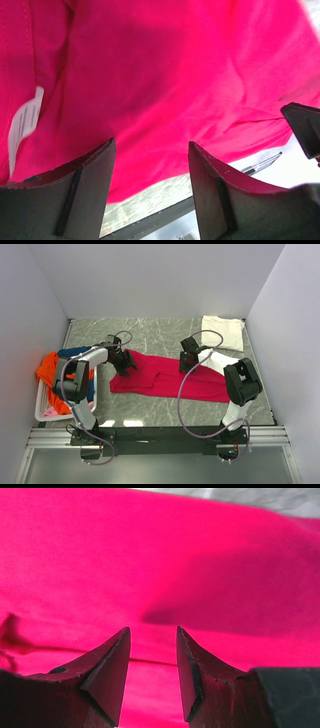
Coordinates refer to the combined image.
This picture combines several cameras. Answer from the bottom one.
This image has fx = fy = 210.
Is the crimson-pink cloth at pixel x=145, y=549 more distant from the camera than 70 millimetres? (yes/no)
Yes
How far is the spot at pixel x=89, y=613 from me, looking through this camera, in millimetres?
166 millimetres
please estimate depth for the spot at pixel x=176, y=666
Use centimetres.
18.0 centimetres
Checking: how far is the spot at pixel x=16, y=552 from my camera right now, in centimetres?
15.0 centimetres
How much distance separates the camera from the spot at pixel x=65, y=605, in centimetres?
16.5 centimetres
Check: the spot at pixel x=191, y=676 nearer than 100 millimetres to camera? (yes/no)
Yes
